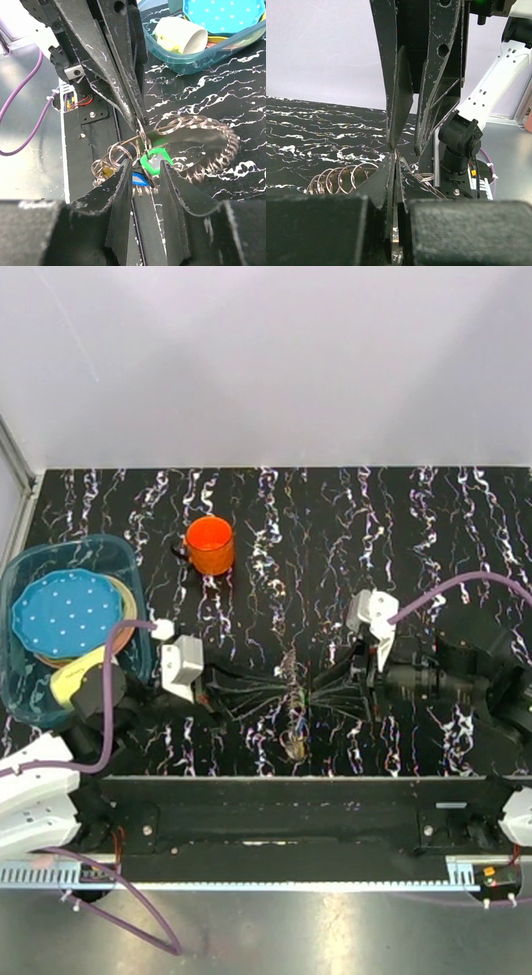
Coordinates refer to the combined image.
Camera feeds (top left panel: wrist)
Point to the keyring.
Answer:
(218,149)

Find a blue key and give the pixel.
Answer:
[138,179]

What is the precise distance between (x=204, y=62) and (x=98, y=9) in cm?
38.3

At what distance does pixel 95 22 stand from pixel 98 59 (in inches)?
0.95

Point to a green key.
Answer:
(154, 161)

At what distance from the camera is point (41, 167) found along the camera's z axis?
49.0 centimetres

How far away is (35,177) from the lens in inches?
19.00

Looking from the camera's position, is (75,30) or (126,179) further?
(75,30)

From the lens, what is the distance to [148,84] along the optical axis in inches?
20.73

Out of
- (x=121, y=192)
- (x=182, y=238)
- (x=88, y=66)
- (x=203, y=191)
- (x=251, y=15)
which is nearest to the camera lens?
(x=182, y=238)

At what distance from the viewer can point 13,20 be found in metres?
0.678

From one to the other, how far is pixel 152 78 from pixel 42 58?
0.809 feet

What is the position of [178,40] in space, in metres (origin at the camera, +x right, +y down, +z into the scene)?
(0.099, -0.202, 0.467)

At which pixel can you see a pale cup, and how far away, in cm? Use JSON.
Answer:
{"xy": [179, 33], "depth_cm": 46.7}

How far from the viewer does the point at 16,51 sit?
700 mm

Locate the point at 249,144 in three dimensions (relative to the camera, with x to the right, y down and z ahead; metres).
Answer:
(0.227, 0.022, 0.406)

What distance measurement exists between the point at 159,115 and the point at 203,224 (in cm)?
44.3

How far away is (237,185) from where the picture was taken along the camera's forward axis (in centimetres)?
37.9

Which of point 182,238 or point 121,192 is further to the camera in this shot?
point 121,192

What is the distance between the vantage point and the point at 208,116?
0.453 metres

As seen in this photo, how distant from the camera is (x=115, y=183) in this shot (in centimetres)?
9.9
